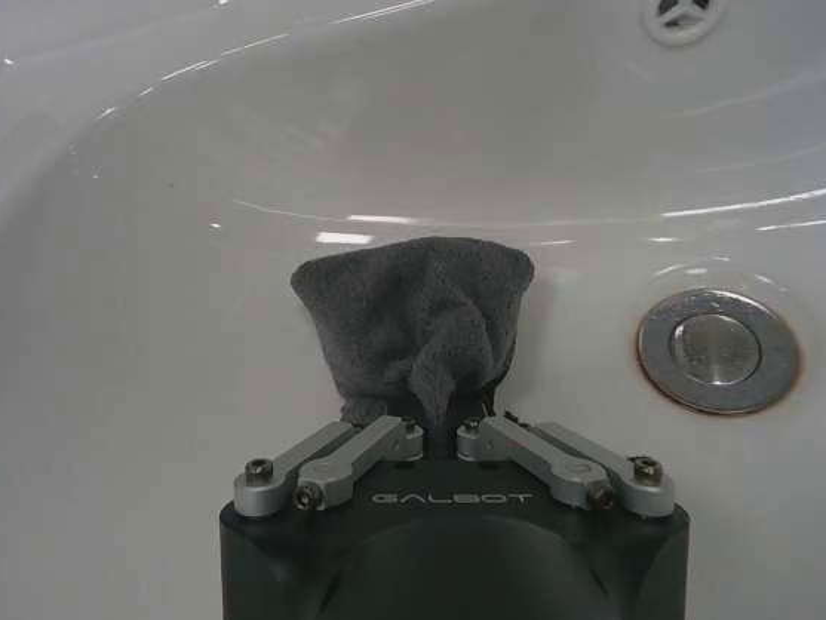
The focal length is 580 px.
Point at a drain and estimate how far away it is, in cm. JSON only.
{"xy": [717, 350], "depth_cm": 22.9}
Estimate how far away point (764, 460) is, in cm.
20.7
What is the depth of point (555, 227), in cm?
26.7
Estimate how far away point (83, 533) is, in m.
0.222
